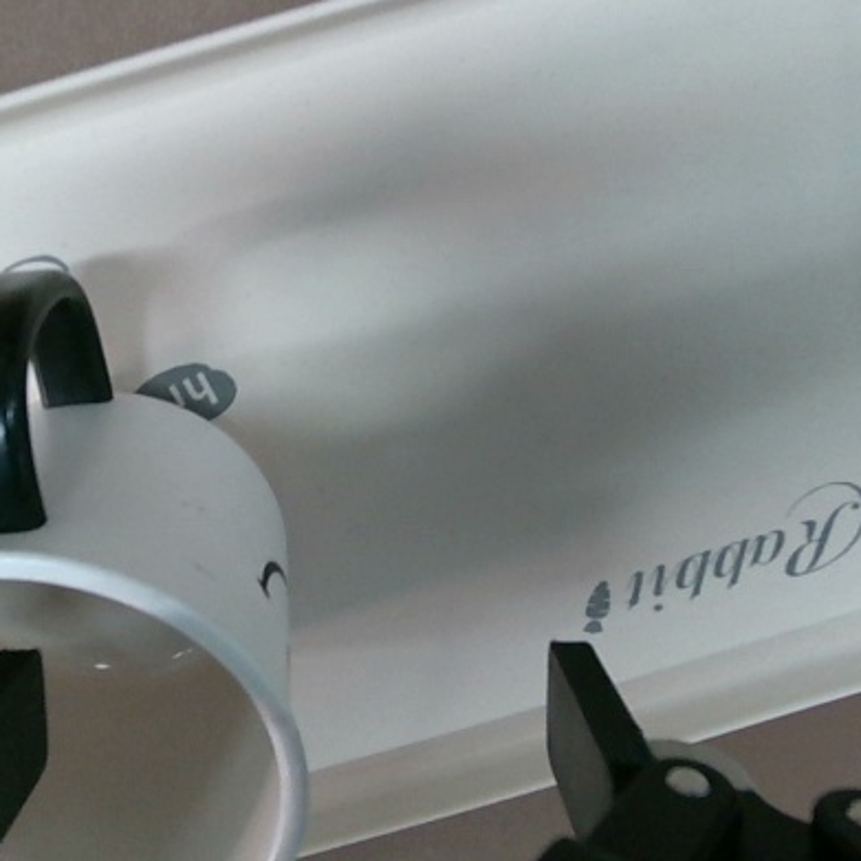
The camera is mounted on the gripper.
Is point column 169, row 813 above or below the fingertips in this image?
below

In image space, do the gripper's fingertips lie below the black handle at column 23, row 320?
yes

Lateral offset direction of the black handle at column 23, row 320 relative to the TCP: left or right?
left

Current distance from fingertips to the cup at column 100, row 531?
~50 mm

